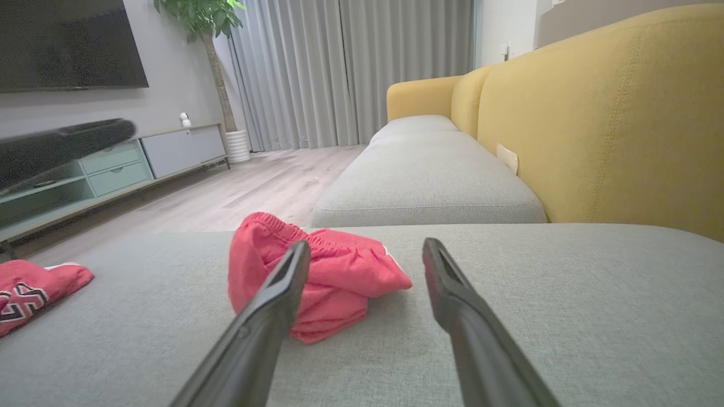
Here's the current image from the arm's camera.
Tell me the distance from the viewpoint to point [130, 340].
A) 0.46 meters
B) 0.27 meters
C) 0.16 meters
D) 0.09 meters
B
From where this photo was taken, how far away is point [122, 69]?
A) 3.72 meters
B) 6.37 meters
C) 2.17 meters
D) 1.27 meters
C
Is point [503, 285] nearer than 0.7 meters to the camera or not?
A) Yes
B) No
A
Between point [275, 130] and point [460, 139], what's the distance?
A) 2.30 meters
B) 3.31 meters
B
How much deeper does point [460, 139] sit in the image than point [134, 304]?
A) 0.43 meters
B) 0.29 meters
C) 0.63 meters
D) 0.92 meters
D
Find the distance between point [289, 45] and the camera.
A) 3.45 meters
B) 1.97 meters
A
Give me the depth of point [275, 130].
A) 2.07 meters
B) 1.09 meters
C) 7.46 meters
D) 3.93 meters
D
